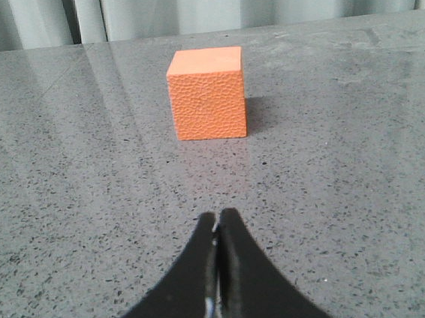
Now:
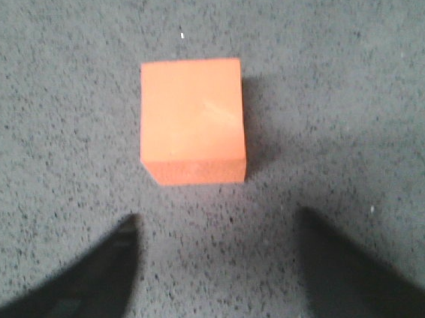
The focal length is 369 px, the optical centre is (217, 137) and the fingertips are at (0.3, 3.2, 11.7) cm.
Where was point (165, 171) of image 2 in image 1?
[183, 98]
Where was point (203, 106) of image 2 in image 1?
[213, 59]
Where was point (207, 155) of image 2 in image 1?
[213, 70]
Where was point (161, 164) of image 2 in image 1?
[180, 79]
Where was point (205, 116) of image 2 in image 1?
[215, 60]
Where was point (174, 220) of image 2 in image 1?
[186, 155]
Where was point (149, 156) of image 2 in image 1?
[173, 73]
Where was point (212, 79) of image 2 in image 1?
[222, 51]
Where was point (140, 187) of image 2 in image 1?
[162, 142]
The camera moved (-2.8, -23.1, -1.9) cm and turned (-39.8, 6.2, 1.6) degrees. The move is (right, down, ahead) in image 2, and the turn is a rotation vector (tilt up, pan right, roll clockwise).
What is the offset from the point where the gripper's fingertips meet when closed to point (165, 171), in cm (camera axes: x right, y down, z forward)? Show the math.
Same point in image 1: (183, 98)
Lens distortion: small
With the camera's turn undone = (183, 98) rotated by (39.8, -6.2, -1.6) degrees = (110, -246)
Parallax in y = -246 - 171 = -417 px
Pixels from centre = -246 - 137 = -383 px
Depth = (focal length * move down - pixels from centre * move ahead) / parallax = (369 * (-23.1) - (-383) * (-1.9)) / (-417) = (-8523.9 - 727.7) / (-417) = -9251.6 / (-417) = 22.2 cm
Right of the camera = (x - centre x) * depth / focal length = (165 - 217) * 22.2 / 369 = -3.1 cm
Down from the camera = (y - centre y) * depth / focal length = (171 - 137) * 22.2 / 369 = 2.0 cm
From the fingertips = (right, down, depth) - fingertips = (-3.1, 2.0, 22.2) - (0.3, 3.2, 11.7) = (-3.4, -1.2, 10.5) cm
Would closing now pinch that exact spot? no
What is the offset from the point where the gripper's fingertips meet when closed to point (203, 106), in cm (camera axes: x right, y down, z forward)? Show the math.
Same point in image 1: (213, 59)
Lens distortion: small
With the camera's turn undone = (213, 59) rotated by (39.8, -6.2, -1.6) degrees = (148, -334)
Parallax in y = -334 - 106 = -440 px
Pixels from centre = -334 - 137 = -471 px
Depth = (focal length * move down - pixels from centre * move ahead) / parallax = (369 * (-23.1) - (-471) * (-1.9)) / (-440) = (-8523.9 - 894.9) / (-440) = -9418.8 / (-440) = 21.4 cm
Right of the camera = (x - centre x) * depth / focal length = (203 - 217) * 21.4 / 369 = -0.8 cm
Down from the camera = (y - centre y) * depth / focal length = (106 - 137) * 21.4 / 369 = -1.8 cm
From the fingertips = (right, down, depth) - fingertips = (-0.8, -1.8, 21.4) - (0.3, 3.2, 11.7) = (-1.1, -5.0, 9.7) cm
Would closing now pinch that exact spot? no
